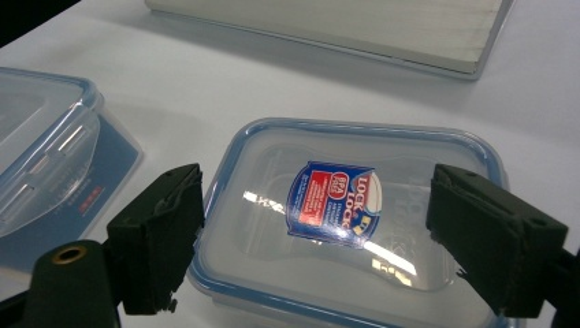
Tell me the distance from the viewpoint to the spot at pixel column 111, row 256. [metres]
0.067 m
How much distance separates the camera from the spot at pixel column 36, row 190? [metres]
0.167 m
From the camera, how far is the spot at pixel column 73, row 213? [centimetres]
19.5 cm
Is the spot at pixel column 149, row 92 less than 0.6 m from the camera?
Yes
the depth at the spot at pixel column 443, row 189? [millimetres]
84 mm
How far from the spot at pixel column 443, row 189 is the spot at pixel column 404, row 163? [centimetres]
4.6 cm
